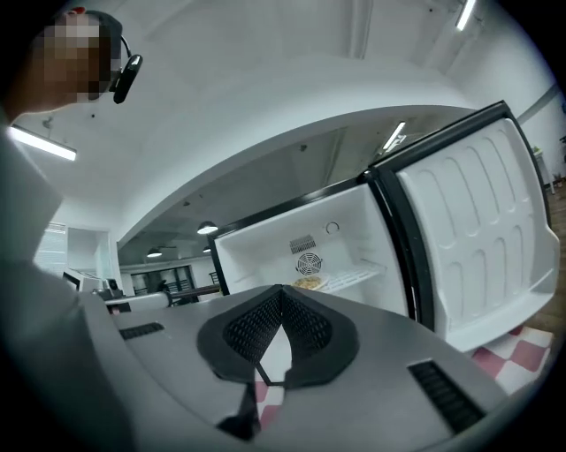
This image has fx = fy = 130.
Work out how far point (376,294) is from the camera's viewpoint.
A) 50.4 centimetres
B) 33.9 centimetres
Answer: B
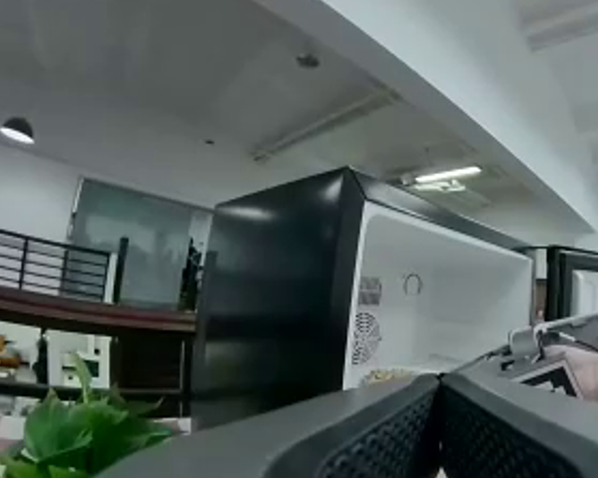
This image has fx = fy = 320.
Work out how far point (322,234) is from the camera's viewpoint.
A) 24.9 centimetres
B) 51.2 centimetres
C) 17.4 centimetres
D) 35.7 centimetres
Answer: A
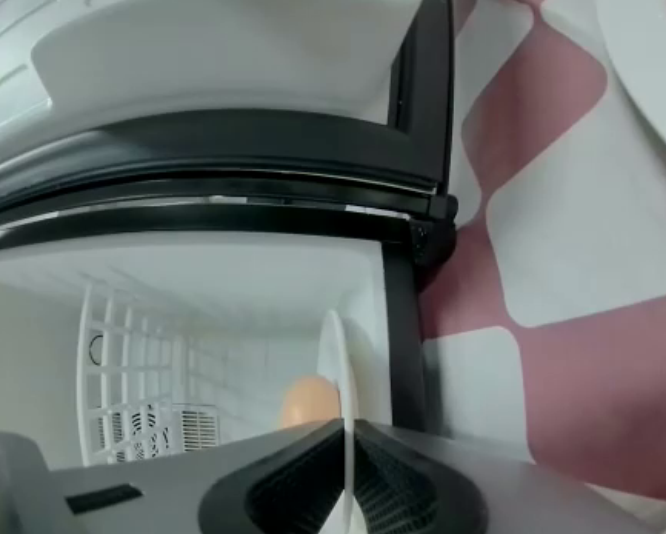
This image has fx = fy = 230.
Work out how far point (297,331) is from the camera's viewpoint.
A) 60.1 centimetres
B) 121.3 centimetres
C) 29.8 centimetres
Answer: C
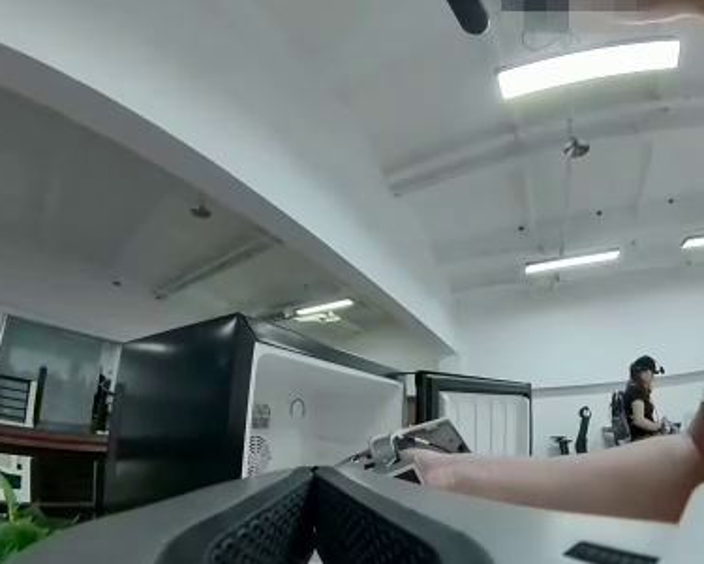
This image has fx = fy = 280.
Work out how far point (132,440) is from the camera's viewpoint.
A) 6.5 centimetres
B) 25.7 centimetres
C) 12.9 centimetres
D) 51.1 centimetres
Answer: B
